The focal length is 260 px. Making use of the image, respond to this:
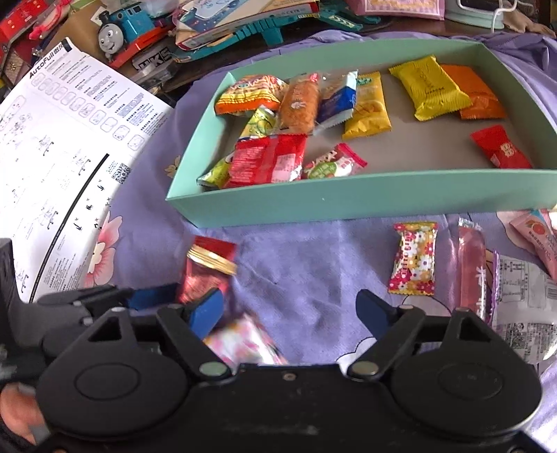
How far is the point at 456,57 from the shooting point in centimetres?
24.3

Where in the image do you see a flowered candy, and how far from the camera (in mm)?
(414,258), 176 mm

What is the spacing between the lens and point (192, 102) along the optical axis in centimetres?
44.7

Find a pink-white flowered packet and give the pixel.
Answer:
(243, 340)

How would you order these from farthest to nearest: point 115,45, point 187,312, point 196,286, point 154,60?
point 154,60 > point 115,45 > point 196,286 > point 187,312

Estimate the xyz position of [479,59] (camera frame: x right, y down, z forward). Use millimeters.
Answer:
(271, -241, 228)

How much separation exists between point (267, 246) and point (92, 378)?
7.75 inches

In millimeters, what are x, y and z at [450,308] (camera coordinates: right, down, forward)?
(121, 59, 159)

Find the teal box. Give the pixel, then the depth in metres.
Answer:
(348, 206), 0.202 metres

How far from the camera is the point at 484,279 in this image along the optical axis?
144mm

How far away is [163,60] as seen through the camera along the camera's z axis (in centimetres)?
59.8

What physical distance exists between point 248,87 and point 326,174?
6.34 inches

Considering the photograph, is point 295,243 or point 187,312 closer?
point 187,312

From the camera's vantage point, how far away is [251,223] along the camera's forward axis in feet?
0.80

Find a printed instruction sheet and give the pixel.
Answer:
(59, 139)

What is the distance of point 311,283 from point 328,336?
45mm

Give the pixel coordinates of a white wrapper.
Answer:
(522, 278)

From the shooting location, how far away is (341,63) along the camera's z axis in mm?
303

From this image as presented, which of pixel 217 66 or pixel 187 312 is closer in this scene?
pixel 187 312

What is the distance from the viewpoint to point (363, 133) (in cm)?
24.6

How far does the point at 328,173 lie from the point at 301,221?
5.0 centimetres

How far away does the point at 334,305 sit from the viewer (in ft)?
0.63

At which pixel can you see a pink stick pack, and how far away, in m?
(471,264), 0.157 m
